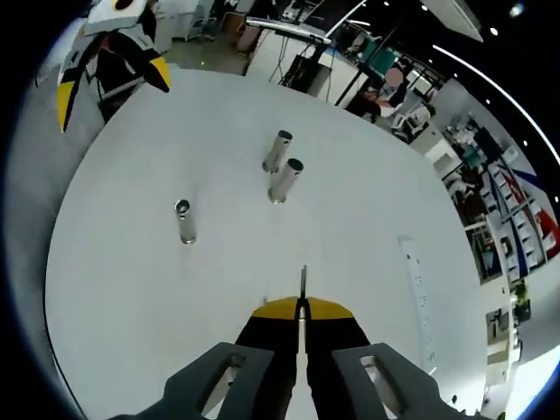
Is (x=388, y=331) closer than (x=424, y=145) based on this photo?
Yes

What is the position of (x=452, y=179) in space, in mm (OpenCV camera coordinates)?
(3521, -662, 2678)

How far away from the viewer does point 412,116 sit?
97.75 inches

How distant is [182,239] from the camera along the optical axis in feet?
0.611

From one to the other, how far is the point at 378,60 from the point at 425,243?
1.728 metres

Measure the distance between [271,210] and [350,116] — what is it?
48.7 cm

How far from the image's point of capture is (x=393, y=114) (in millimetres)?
1960

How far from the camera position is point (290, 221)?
24.9 cm

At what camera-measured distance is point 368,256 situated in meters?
0.266

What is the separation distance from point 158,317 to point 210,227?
11.8 centimetres

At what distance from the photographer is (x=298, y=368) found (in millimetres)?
153

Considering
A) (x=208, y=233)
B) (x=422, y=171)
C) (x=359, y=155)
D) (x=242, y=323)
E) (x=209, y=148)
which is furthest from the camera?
(x=422, y=171)

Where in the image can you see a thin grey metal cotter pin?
(303, 280)

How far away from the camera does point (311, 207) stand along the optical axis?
27.4cm

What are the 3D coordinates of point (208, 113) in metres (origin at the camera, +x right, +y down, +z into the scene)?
(-0.136, -0.179, 0.305)

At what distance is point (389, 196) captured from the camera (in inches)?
14.82

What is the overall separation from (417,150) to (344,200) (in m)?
3.452

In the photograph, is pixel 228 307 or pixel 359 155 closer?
pixel 228 307
